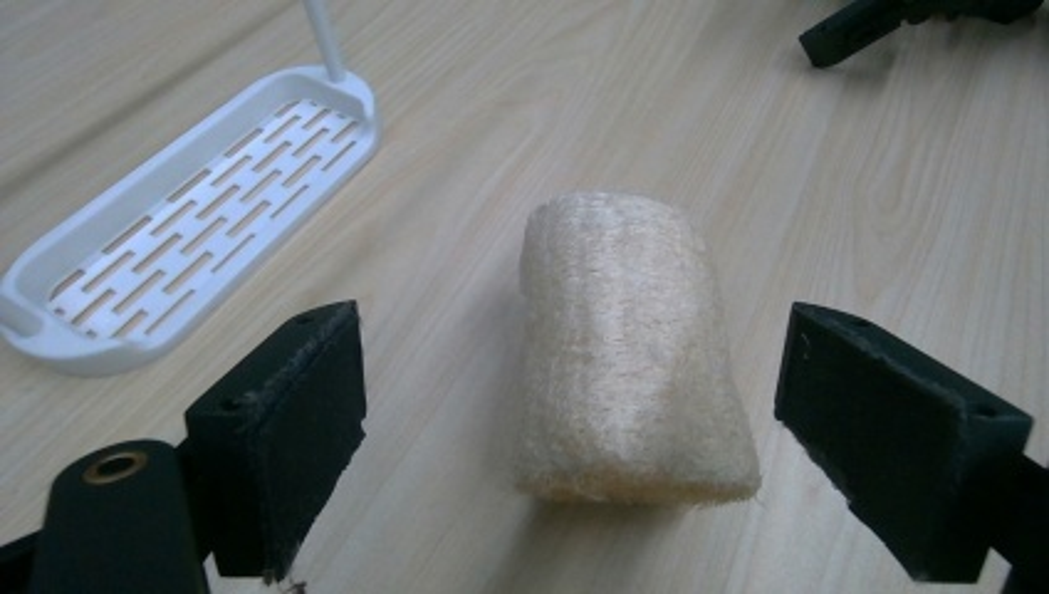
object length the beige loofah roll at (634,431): 0.08 m.
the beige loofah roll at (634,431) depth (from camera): 0.12 m.
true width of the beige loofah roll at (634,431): 0.05 m.
